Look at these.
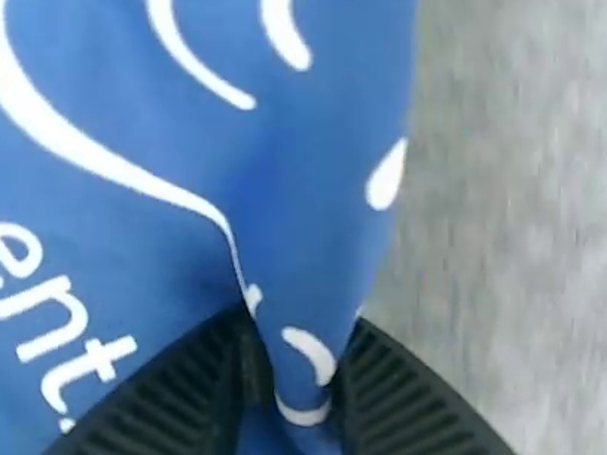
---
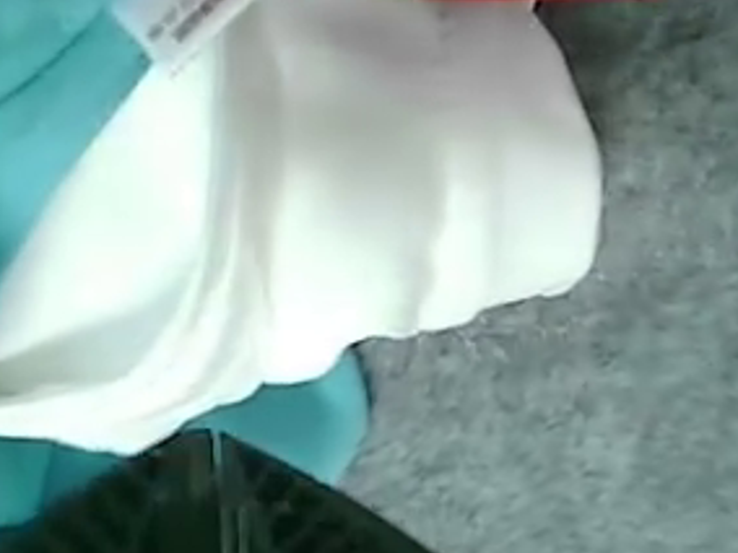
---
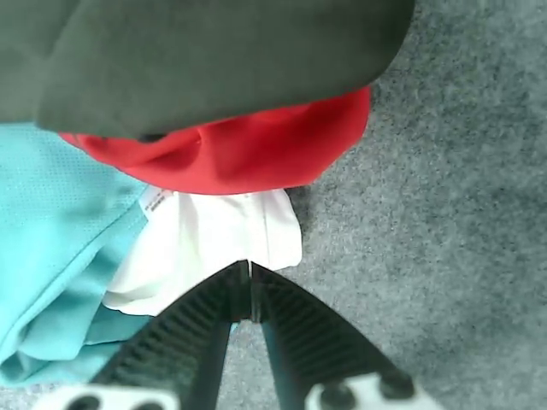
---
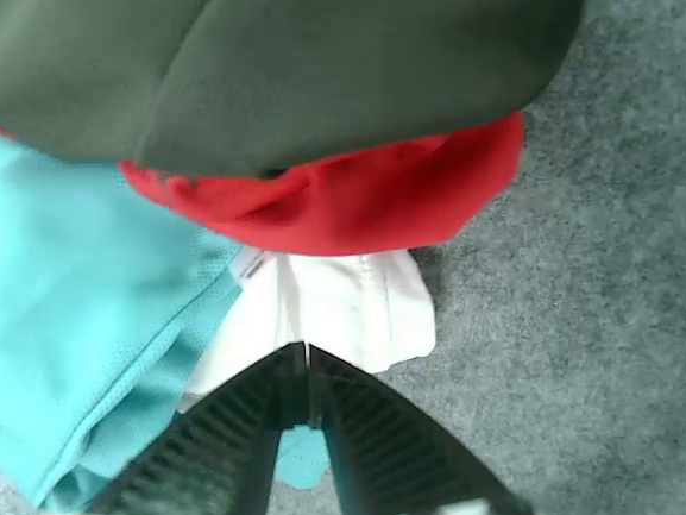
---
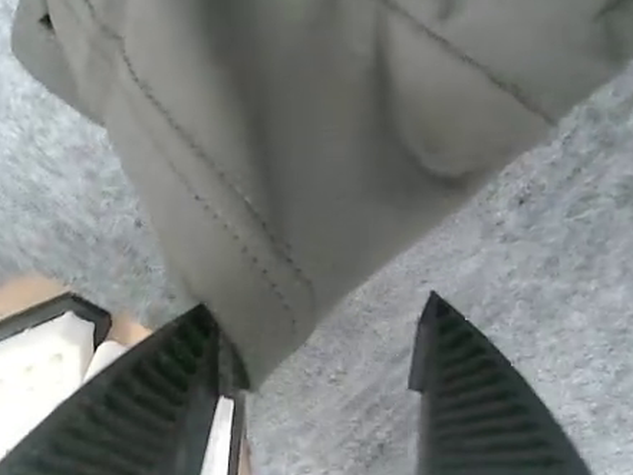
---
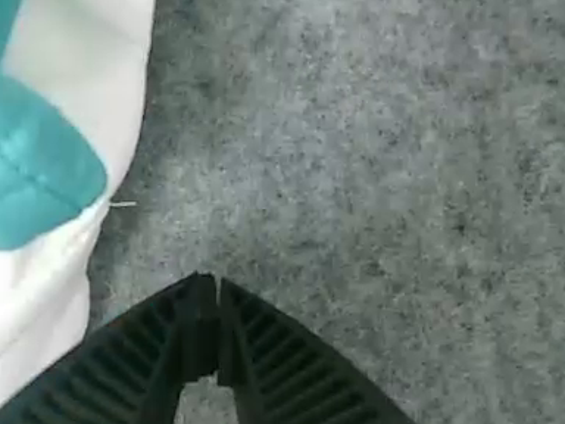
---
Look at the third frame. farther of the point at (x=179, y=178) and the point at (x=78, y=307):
point at (x=78, y=307)
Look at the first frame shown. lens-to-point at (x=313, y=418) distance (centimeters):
12.7
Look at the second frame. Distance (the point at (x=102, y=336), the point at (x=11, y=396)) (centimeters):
1.7
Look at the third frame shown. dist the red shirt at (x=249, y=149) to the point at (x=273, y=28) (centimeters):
5.4
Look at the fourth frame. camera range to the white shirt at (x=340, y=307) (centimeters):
19.0
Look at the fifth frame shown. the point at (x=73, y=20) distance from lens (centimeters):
15.6
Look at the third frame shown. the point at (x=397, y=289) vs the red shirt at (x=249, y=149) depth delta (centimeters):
8.4
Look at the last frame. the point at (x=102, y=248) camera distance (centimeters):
13.7
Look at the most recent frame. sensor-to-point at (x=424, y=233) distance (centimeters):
14.0
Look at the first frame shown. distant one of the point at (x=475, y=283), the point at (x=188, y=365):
point at (x=475, y=283)
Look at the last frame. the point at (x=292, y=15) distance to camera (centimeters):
14.1
